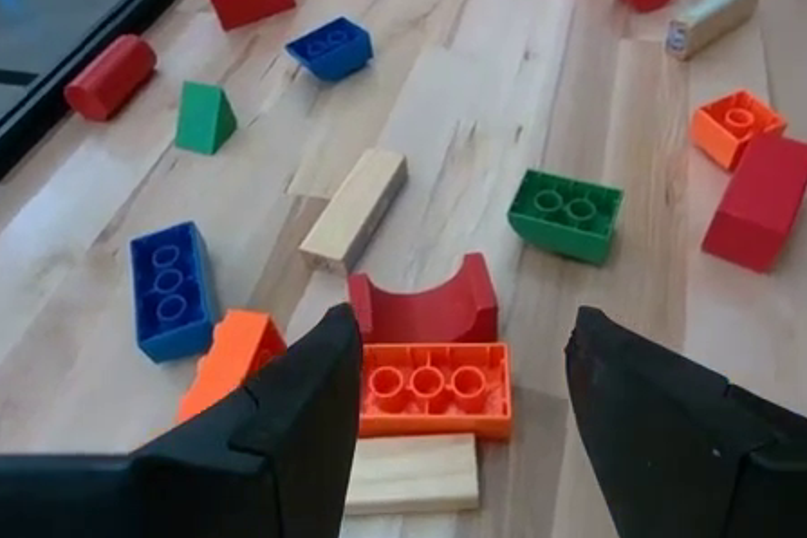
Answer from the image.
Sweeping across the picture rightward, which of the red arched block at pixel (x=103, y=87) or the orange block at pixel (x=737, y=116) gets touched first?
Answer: the red arched block
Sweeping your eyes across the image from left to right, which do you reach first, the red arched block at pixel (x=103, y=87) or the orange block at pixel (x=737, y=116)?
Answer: the red arched block
